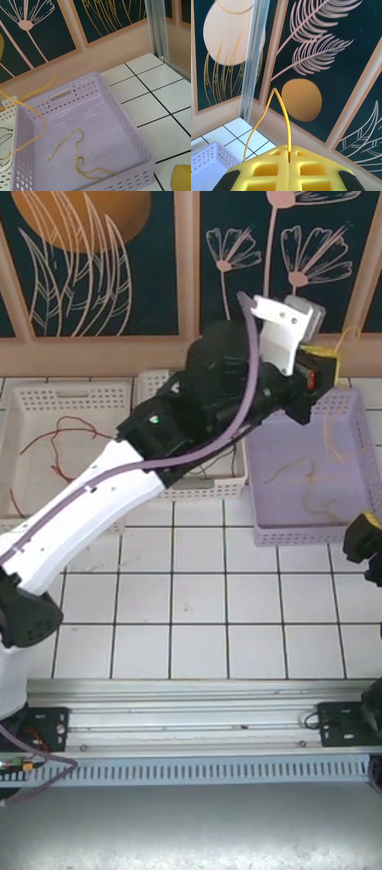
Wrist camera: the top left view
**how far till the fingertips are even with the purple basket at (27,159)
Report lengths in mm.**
Roughly 277 millimeters ahead of the tips.

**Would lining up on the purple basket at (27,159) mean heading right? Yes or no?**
no

